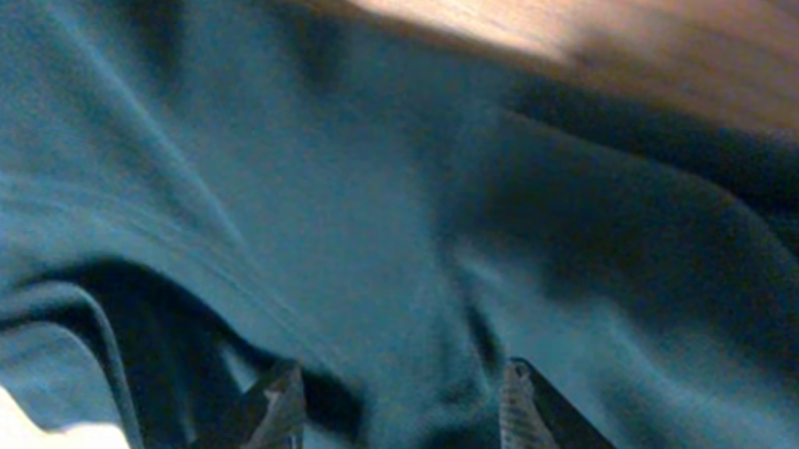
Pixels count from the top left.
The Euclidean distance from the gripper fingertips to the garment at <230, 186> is 9 cm.
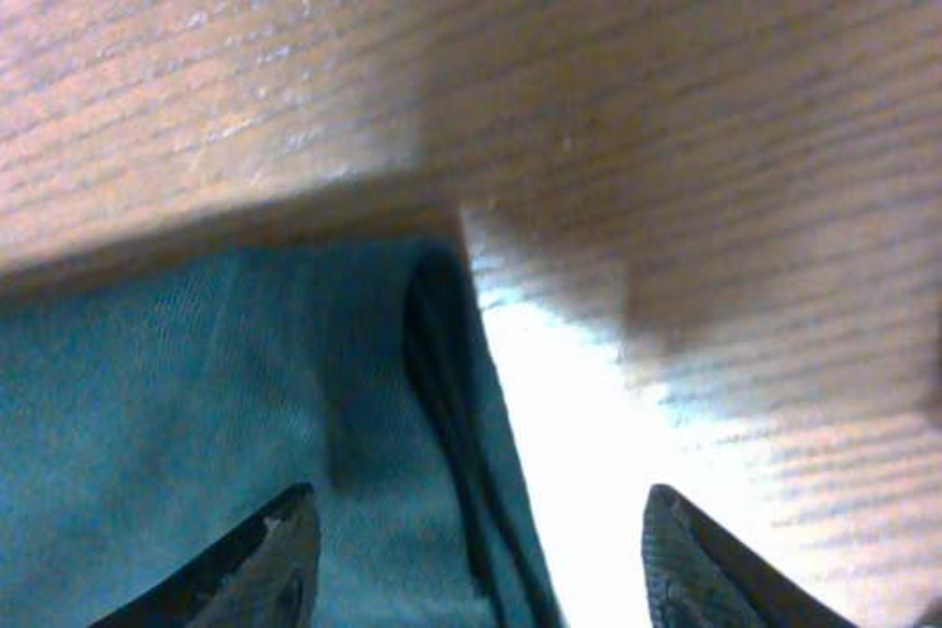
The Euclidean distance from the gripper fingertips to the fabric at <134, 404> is 8 cm.
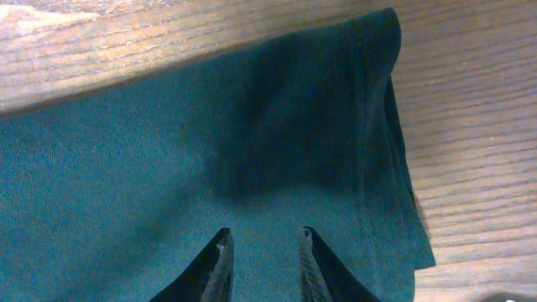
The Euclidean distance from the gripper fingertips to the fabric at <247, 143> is 6 cm.
